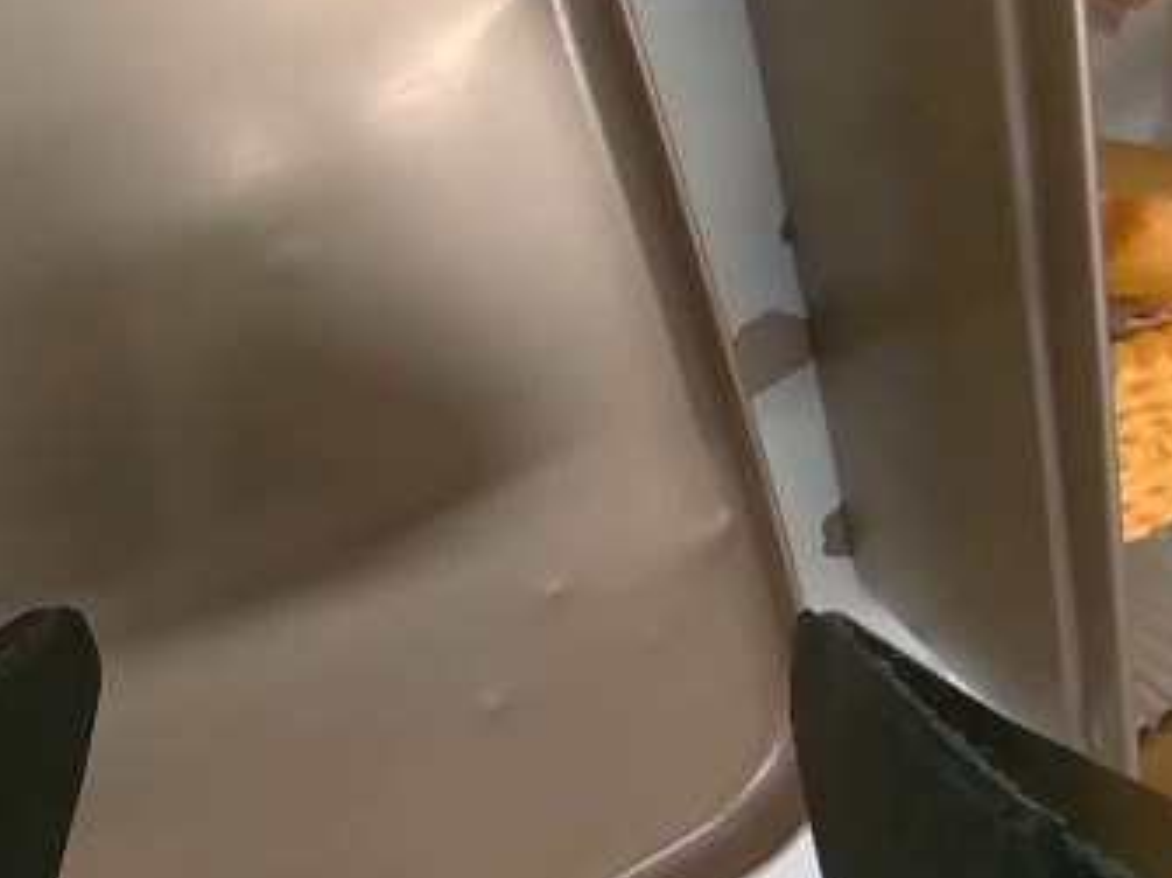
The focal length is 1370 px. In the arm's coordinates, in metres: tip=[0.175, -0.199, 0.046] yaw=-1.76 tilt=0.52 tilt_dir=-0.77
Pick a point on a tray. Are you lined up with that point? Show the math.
Tray: at (106, 183)
Going straight down, the gripper lands at: (363, 494)
Gap right in the picture ≈ -0.029 m
Gap up in the picture ≈ 0.044 m
Picture right, in the arm's axes = (cos(yaw), sin(yaw)) = (cos(-1.76), sin(-1.76)) = (-0.188, -0.982)
Picture up, in the arm's axes = (-sin(yaw), cos(yaw)) = (0.982, -0.188)
Move = gap right · picture right + gap up · picture up = -0.029 · (-0.188, -0.982) + 0.044 · (0.982, -0.188) = (0.049, 0.020) m
Goal = tip + move = (0.175, -0.199) + (0.049, 0.020) = (0.224, -0.179) m
Length of the move = √(0.049² + 0.020²) = 0.053 m
Lined up (within 0.02 m)? 0.053 ≥ 0.02, so no
